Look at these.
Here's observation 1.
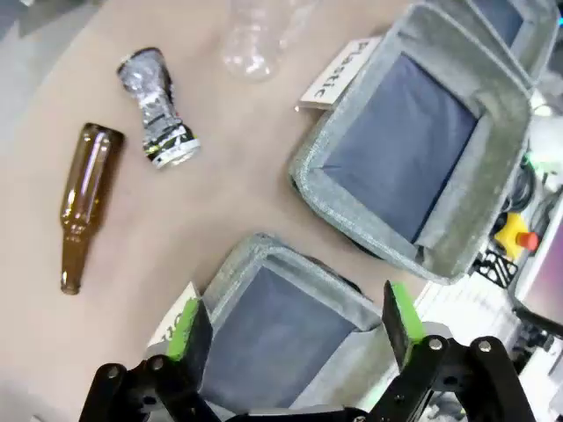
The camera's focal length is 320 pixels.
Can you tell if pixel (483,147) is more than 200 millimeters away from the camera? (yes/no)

yes

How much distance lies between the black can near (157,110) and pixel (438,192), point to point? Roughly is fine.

around 374 millimeters

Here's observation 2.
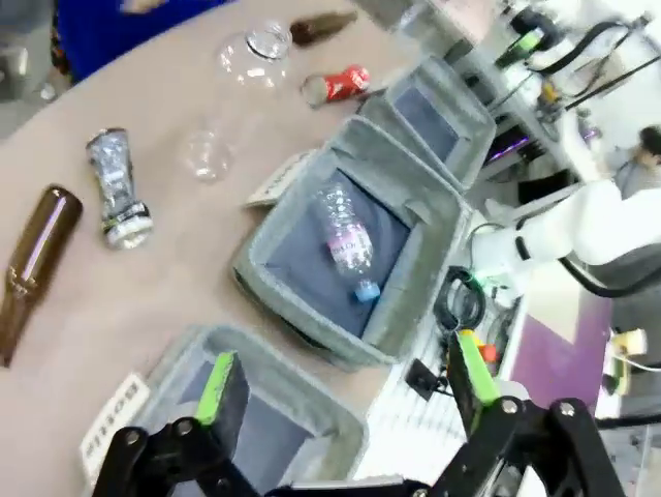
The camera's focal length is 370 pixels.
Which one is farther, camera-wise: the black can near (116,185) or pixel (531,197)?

pixel (531,197)

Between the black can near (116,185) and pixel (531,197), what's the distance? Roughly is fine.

around 2554 millimeters

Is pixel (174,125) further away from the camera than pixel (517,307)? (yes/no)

no

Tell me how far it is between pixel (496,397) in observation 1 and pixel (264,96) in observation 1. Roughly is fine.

around 367 millimeters

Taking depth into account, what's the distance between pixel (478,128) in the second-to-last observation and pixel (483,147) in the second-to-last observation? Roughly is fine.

around 34 millimeters

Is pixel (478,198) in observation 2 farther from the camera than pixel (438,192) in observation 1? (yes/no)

yes

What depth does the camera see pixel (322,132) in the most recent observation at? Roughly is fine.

around 591 millimeters

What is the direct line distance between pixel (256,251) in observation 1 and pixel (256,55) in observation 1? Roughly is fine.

around 236 millimeters

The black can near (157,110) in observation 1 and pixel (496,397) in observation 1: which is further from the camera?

the black can near (157,110) in observation 1

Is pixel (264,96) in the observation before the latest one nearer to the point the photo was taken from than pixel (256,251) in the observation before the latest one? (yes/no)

no

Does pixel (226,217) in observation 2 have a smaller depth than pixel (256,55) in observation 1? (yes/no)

no

